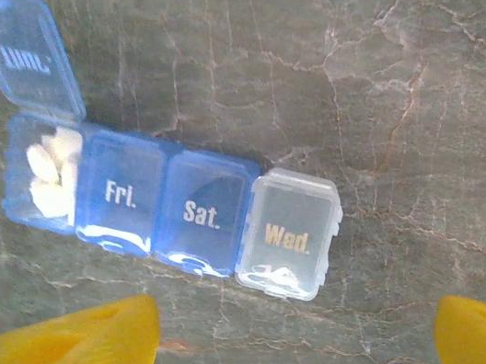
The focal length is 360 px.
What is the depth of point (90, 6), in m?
0.131
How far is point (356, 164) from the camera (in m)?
0.133
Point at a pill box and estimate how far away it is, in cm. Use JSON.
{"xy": [295, 217], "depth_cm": 11.7}
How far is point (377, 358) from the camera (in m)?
0.146
